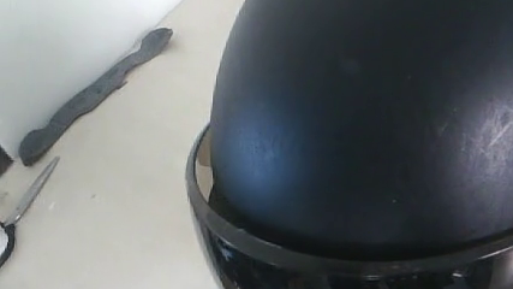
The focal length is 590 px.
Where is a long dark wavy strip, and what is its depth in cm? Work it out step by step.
Location: (93, 82)
Edge pixels: (21, 157), (167, 28)
Apparent span = √((167 - 21)² + (157 - 28)²) = 195 px
Actual span ≈ 29.9 cm
Depth = focal length · actual span / apparent span = 590 · 29.9 / 195 = 90.5 cm
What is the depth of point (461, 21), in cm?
21.7
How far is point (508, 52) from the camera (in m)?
0.22
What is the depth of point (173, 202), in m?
0.75
